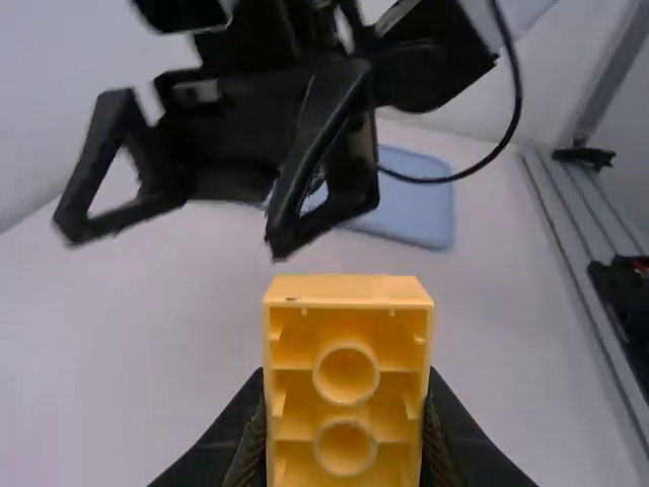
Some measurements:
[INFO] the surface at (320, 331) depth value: 7.5 cm
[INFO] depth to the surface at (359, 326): 7.5 cm
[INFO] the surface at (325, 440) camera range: 7.6 cm
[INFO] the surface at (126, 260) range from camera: 44.0 cm
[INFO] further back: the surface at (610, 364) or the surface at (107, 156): the surface at (610, 364)
